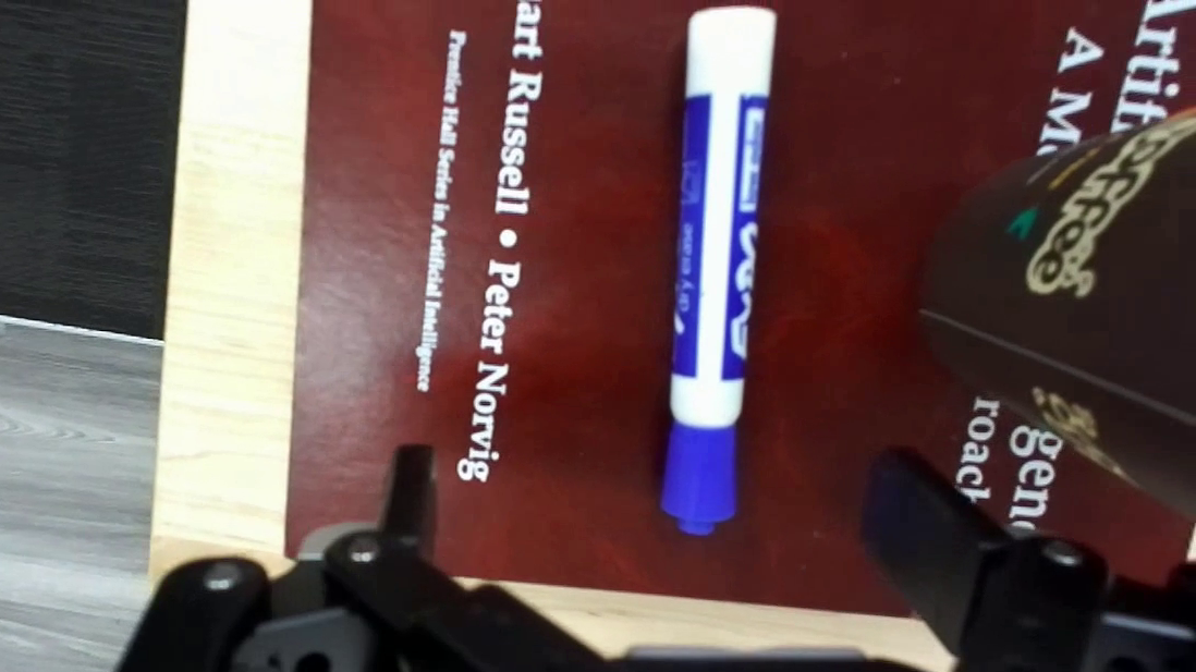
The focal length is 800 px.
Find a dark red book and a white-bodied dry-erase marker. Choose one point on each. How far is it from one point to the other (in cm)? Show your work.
Dark red book: at (832, 326), depth ≈ 20.5 cm
White-bodied dry-erase marker: at (711, 263), depth ≈ 18.6 cm
Offset across the image ≈ 3.8 cm
Depth offset = 20.5 - 18.6 = 1.9 cm
Distance = √(offset across the image² + depth offset²) = √(3.8² + 1.9²) = 4.2 cm
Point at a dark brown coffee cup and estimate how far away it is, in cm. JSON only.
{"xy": [1071, 294], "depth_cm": 13.7}
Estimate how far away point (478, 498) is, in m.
0.217
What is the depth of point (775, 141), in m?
0.194
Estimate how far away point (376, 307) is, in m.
0.206
